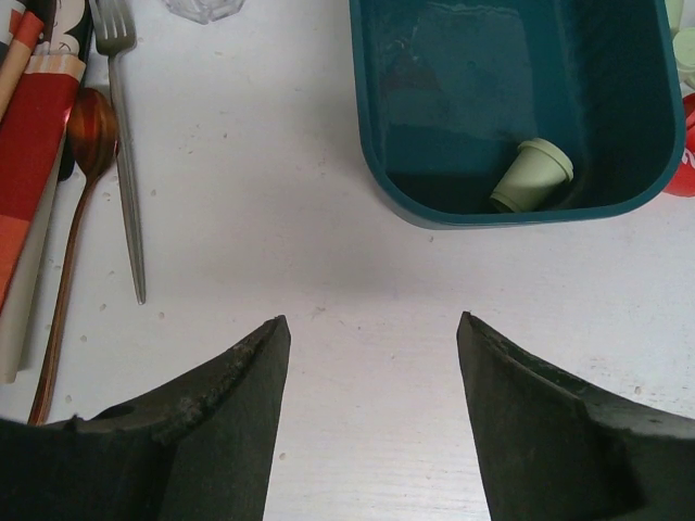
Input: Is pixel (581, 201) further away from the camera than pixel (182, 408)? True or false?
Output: True
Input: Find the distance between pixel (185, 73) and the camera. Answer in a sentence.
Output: The camera is separated from pixel (185, 73) by 28.6 cm.
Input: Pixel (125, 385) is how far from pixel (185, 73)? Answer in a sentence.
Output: Pixel (185, 73) and pixel (125, 385) are 20.7 cm apart.
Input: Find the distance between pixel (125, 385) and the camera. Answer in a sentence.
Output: Pixel (125, 385) lies at roughly 25.7 cm from the camera.
